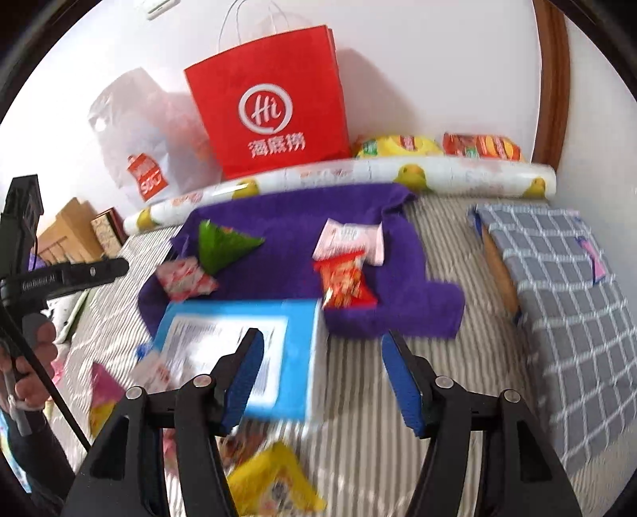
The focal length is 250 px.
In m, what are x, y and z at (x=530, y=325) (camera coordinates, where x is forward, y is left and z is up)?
(0.162, -0.191, -0.051)

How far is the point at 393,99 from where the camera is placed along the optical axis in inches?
14.65

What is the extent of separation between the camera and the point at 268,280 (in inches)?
11.05

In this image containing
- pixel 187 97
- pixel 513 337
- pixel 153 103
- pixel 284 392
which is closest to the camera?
pixel 284 392

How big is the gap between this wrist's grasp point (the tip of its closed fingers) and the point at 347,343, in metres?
0.099

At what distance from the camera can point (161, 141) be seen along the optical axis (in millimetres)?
307

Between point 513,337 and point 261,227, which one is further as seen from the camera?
point 261,227

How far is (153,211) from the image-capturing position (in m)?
0.384

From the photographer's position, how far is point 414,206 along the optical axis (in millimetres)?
338

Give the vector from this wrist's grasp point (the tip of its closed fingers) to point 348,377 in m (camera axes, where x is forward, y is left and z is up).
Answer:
(0.069, -0.021, -0.056)

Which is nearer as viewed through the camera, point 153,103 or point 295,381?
point 295,381

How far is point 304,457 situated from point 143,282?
360mm

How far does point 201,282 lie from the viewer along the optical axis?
0.271 metres

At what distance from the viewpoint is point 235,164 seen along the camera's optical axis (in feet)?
1.256

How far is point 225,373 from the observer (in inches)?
3.08

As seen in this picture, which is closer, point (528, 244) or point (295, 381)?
point (295, 381)

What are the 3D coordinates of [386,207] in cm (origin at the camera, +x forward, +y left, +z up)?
(28.9, -7.8, 7.8)

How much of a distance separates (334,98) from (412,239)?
229 mm

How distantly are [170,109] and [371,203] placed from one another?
393mm

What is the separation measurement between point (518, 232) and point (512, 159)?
0.230 metres

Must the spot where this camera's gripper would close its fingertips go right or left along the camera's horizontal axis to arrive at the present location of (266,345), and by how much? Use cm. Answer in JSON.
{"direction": "left", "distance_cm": 4.1}

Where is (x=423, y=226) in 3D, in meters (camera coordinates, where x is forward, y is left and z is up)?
(0.306, -0.133, 0.059)

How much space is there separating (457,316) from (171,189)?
1.588 ft

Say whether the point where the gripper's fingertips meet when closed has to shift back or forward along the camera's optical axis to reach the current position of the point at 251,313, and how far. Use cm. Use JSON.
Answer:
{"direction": "forward", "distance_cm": 5.5}

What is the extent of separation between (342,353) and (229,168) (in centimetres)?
36.3

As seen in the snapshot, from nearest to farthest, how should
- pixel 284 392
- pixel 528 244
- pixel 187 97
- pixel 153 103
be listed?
pixel 284 392, pixel 528 244, pixel 153 103, pixel 187 97

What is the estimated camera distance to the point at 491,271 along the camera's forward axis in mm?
240
